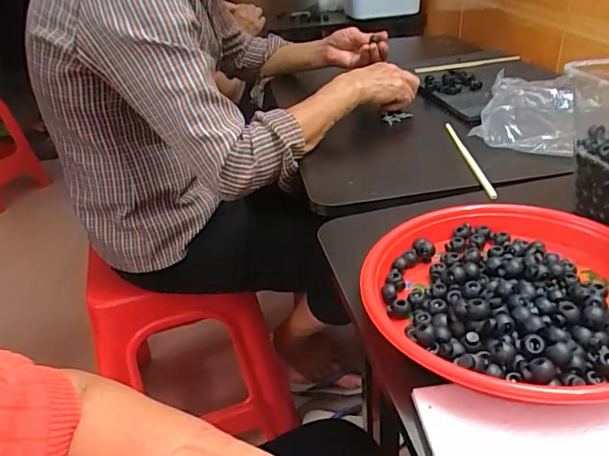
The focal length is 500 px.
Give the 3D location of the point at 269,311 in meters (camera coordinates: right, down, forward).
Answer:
(-0.092, 0.223, 1.355)

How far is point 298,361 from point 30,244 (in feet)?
5.492

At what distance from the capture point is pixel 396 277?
0.429 metres

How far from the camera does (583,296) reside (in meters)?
0.361

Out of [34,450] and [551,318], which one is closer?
[34,450]

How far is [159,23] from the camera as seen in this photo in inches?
24.04

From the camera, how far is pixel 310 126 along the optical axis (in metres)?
0.688

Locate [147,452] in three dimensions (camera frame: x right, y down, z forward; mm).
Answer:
(-89, 128, 293)

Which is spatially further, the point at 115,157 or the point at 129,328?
the point at 129,328

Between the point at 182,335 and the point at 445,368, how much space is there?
1.338 meters

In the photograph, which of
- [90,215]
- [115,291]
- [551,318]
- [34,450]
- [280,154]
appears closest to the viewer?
[34,450]

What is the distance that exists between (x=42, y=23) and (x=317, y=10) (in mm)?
1112

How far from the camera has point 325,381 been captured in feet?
3.949

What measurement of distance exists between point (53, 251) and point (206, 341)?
46.18 inches

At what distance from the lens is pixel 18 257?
2.342m

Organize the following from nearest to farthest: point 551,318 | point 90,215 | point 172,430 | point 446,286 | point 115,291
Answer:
point 172,430 → point 551,318 → point 446,286 → point 90,215 → point 115,291

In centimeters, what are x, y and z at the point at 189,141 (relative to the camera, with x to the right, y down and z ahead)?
(-14.2, -10.7, 63.3)

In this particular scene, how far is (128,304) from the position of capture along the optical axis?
0.928 meters

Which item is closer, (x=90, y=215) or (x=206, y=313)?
(x=90, y=215)

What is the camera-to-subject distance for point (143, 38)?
2.018ft

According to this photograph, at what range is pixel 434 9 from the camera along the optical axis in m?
1.497

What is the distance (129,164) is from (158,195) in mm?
68

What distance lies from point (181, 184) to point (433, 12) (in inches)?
42.45
